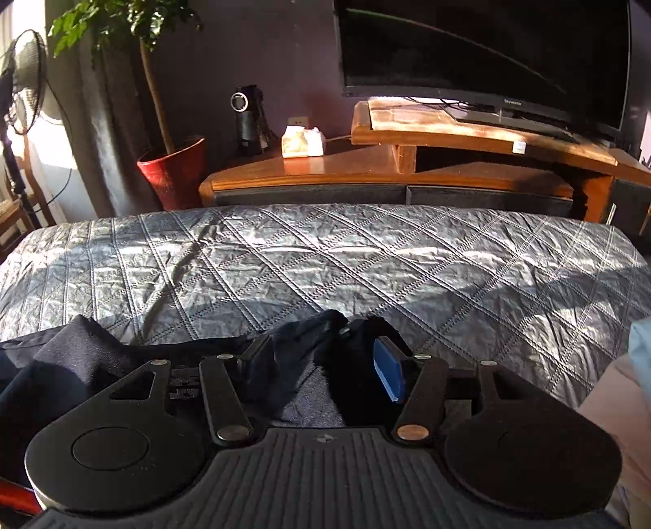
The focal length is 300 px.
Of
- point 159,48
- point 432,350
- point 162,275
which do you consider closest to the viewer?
point 432,350

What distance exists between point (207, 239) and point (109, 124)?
3.025 ft

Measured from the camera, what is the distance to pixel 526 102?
0.67 metres

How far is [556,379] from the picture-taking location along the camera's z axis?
6.76 inches

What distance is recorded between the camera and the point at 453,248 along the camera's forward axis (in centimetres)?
29.4

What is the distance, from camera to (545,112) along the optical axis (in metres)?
0.68

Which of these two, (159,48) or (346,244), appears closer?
(346,244)

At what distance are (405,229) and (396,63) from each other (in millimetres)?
664

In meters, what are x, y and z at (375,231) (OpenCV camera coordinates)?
(0.053, -0.045, 0.321)

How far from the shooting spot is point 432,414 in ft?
0.20

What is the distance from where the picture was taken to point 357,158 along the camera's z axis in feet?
2.86

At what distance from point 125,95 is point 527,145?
135.8cm

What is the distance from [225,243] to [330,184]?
1.708 feet

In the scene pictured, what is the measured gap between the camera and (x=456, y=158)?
0.81m

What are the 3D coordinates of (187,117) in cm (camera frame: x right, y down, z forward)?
(-59.5, -67.0, 108.3)

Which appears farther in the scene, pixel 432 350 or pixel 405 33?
pixel 405 33

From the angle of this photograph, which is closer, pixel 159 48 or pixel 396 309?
pixel 396 309

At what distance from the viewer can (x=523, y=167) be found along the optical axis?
78.0 cm

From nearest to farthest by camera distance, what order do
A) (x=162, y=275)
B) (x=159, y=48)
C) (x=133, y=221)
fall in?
(x=162, y=275) → (x=133, y=221) → (x=159, y=48)

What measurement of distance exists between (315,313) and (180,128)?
125.5 cm

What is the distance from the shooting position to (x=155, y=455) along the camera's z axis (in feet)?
0.14

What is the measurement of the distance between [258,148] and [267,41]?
1.483ft

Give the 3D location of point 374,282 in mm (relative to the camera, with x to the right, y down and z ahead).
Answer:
(43, 8, 272)
